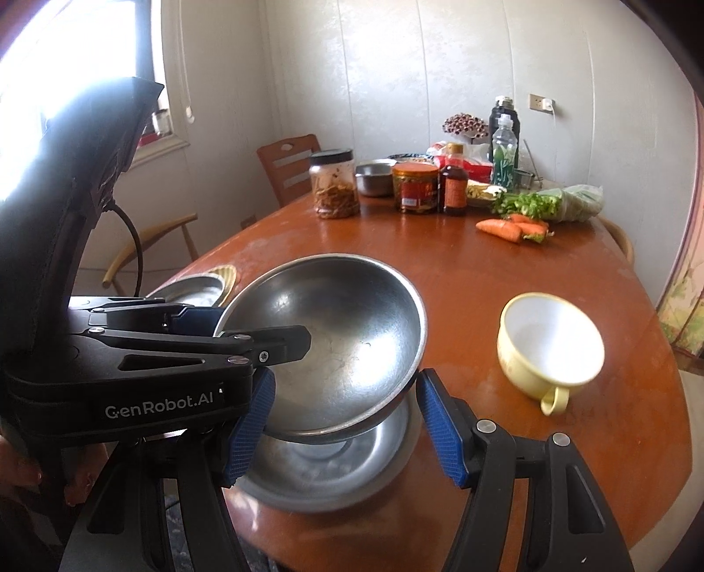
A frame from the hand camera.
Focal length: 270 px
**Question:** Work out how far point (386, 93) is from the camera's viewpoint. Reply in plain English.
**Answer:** The depth is 100.8 cm.

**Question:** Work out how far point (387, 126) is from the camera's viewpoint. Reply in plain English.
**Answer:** The depth is 111.7 cm.

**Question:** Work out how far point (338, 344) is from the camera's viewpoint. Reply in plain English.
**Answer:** The depth is 16.5 cm.

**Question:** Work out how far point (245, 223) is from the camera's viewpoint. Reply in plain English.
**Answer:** The depth is 136.9 cm.

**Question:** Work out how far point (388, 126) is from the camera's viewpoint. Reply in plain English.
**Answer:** The depth is 111.7 cm.

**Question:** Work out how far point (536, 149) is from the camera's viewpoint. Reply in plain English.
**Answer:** The depth is 84.0 cm.

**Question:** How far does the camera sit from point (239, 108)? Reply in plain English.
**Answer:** 106.0 cm or so.

